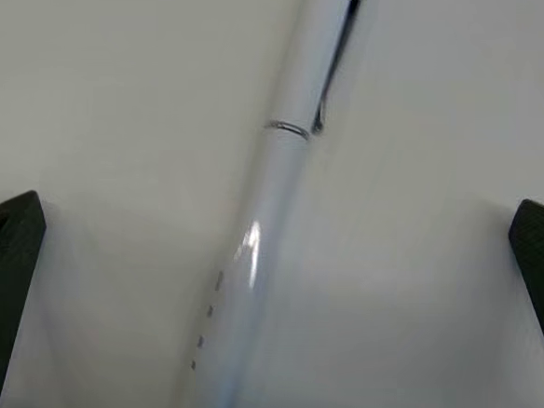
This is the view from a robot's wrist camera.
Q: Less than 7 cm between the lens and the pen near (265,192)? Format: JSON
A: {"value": false}
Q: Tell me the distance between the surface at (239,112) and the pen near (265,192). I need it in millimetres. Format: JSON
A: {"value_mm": 18}
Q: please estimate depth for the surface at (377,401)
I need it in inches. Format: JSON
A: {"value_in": 4.7}
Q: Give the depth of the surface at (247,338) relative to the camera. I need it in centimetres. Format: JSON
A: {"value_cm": 11.9}
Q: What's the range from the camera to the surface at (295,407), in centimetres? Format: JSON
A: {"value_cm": 11.8}
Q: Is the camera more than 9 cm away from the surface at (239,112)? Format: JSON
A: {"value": true}
